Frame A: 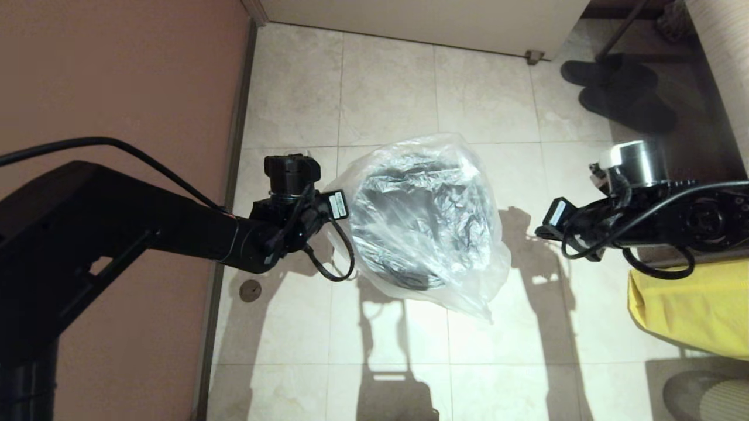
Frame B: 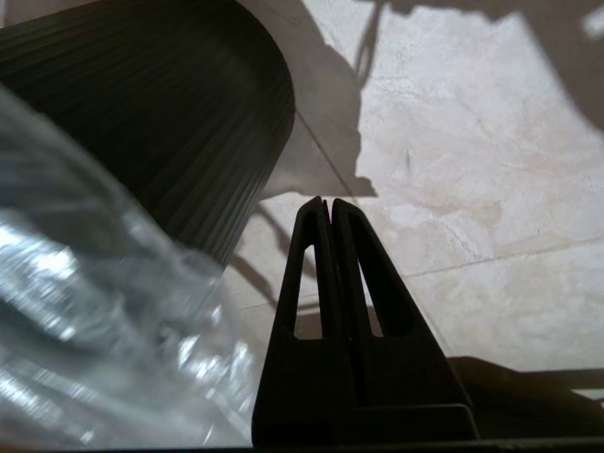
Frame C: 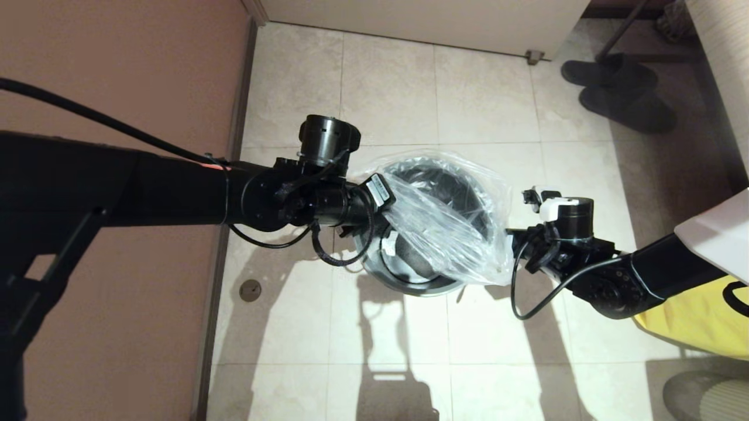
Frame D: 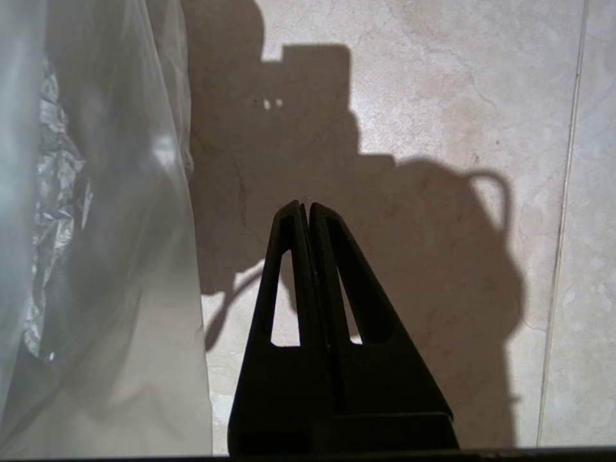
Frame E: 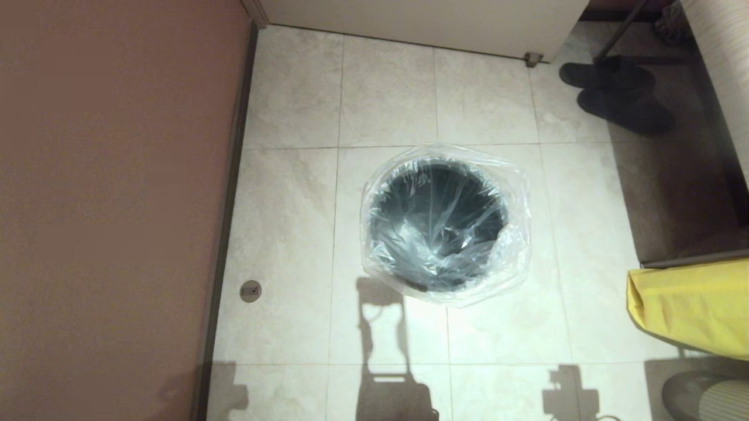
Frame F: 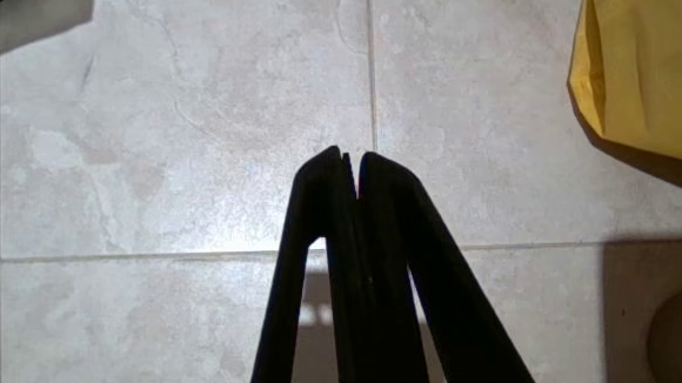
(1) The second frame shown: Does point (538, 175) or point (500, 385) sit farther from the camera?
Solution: point (500, 385)
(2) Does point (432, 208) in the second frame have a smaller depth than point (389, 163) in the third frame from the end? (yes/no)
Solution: no
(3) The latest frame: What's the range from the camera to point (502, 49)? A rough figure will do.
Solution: about 0.62 m
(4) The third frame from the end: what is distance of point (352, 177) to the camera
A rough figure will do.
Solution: about 0.31 m
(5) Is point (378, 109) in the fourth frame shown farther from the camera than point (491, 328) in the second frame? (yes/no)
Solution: no
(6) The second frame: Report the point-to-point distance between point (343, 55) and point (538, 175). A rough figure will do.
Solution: about 0.20 m
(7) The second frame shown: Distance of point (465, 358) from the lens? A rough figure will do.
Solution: about 0.57 m
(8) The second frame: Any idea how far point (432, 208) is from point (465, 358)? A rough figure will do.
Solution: about 0.27 m
